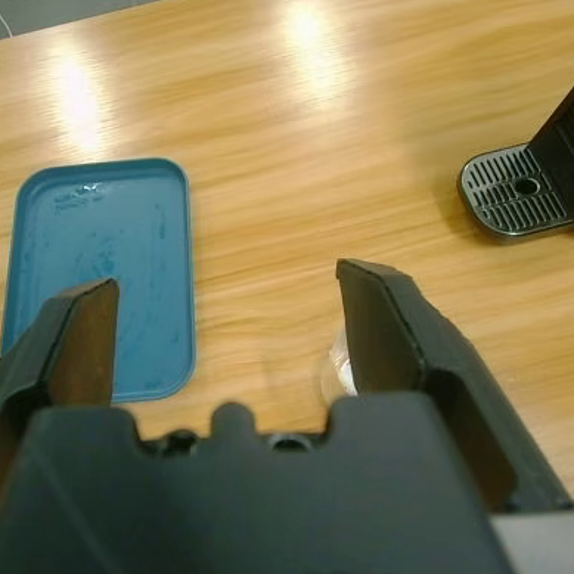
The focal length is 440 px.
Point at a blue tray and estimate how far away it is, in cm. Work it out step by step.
Pixel: (93, 220)
Opposite edges: (8, 279), (192, 279)
Size in the image = 192 - 8 = 184 px
Real size: about 17.2 cm
Depth = focal length * real size / size in the image = 440 * 17.2 / 184 = 41.1 cm
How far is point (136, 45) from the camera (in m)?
0.499
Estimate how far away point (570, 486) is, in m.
0.320
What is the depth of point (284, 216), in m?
0.413
